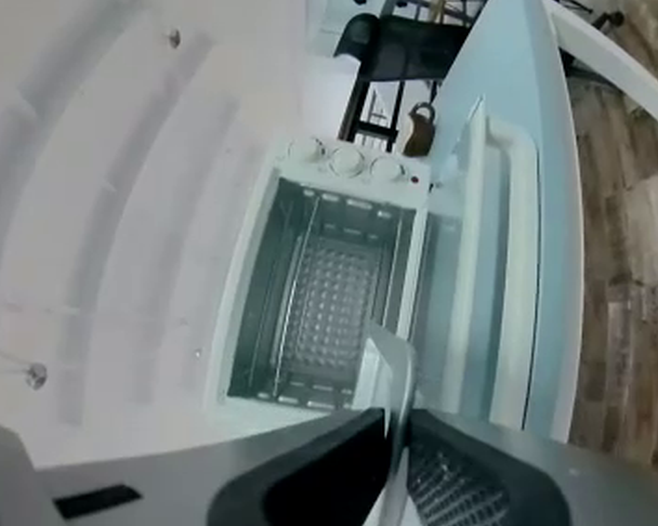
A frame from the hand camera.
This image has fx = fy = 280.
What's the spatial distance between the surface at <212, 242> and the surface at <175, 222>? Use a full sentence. A straight line from the surface at <212, 242> to the surface at <175, 222> would be 903 mm long.
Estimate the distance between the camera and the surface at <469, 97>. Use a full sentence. Along the camera's viewing axis, the surface at <469, 97> is 365 mm out.
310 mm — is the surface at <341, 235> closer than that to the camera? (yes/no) no
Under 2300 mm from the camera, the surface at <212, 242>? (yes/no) no
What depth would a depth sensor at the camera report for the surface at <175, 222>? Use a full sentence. The photo places the surface at <175, 222> at a depth of 4105 mm.
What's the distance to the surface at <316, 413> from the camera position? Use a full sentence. From where the picture was taken, the surface at <316, 413> is about 347 mm away.
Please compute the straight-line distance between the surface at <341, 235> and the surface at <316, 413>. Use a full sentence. The distance separating the surface at <341, 235> and the surface at <316, 413> is roughly 367 mm.
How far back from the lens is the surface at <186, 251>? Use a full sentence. Relative to the camera, the surface at <186, 251> sits at a depth of 4424 mm.
